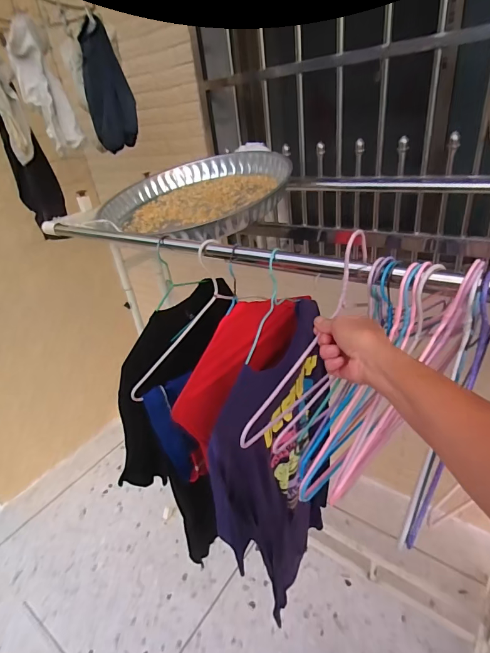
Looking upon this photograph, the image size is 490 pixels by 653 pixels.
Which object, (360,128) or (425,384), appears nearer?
(425,384)

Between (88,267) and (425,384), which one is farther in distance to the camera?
(88,267)

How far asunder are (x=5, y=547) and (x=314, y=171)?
1.934m

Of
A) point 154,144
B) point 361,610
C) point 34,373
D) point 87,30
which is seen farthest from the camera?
point 34,373

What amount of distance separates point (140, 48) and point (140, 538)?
182.7 cm

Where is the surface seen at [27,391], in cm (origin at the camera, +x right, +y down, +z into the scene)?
(-100.0, 29.8, 169.1)

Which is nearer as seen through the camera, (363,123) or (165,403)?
(165,403)

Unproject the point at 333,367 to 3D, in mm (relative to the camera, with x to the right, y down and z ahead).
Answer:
(106, 49, 440)

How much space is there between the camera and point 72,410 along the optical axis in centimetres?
192.2

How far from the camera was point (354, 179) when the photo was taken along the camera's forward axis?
1.056 metres

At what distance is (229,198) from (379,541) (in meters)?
1.364

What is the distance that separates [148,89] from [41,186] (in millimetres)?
520

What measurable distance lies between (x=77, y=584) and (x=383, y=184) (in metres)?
1.768

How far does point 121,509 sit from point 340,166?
163.1 cm

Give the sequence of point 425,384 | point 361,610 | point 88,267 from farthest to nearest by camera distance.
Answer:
point 88,267, point 361,610, point 425,384

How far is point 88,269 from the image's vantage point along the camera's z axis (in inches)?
73.84

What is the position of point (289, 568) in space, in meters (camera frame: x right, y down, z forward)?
(0.111, 0.599, 0.911)

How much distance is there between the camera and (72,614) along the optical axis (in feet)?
4.353

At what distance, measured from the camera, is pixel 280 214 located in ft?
4.151

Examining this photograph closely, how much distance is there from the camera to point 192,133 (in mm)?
1349

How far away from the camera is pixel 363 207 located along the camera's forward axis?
108.2cm

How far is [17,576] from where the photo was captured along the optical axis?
1.448m

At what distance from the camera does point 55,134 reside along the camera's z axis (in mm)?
884
